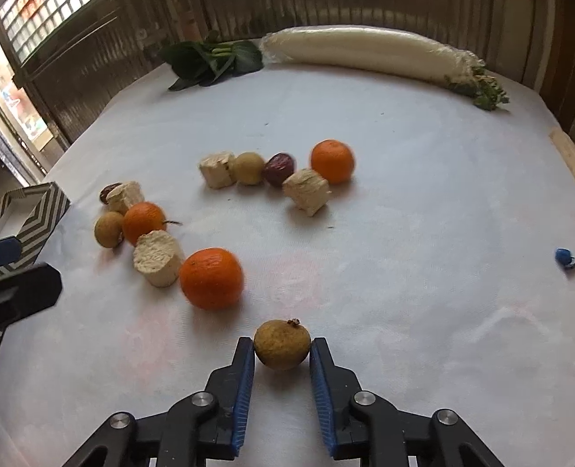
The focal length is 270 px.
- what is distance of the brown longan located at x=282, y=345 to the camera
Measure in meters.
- 0.105m
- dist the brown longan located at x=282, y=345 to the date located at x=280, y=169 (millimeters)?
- 121mm
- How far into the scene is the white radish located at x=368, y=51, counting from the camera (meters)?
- 0.296m
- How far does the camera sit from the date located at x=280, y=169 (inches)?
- 7.3in
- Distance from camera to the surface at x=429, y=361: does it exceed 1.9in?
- yes
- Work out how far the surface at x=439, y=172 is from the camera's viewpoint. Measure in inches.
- 7.5in
